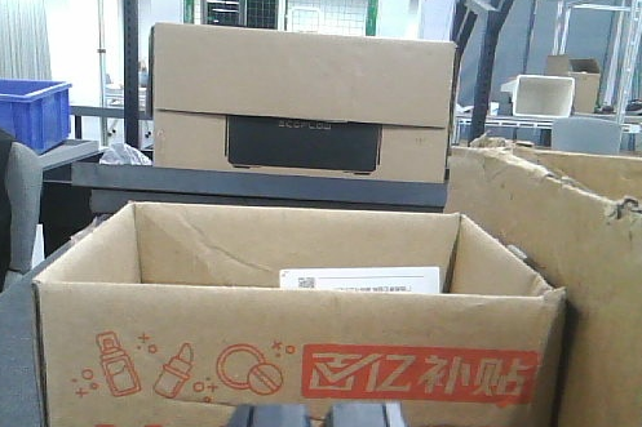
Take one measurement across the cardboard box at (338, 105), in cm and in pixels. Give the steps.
Physical size ≈ 41.2 cm
Opposite edges: (154, 94), (448, 112)
Apparent size = √((448 - 154)² + (112 - 94)²) = 295 px
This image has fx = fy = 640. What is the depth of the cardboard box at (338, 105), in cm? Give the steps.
Depth = focal length × physical size / apparent size = 640 × 41.2 / 295 = 89.4 cm
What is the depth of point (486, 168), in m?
0.36
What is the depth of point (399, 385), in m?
0.24
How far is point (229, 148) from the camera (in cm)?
89.9
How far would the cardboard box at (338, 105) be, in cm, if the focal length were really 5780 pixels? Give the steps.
Depth = focal length × physical size / apparent size = 5780 × 41.2 / 295 = 807.2 cm
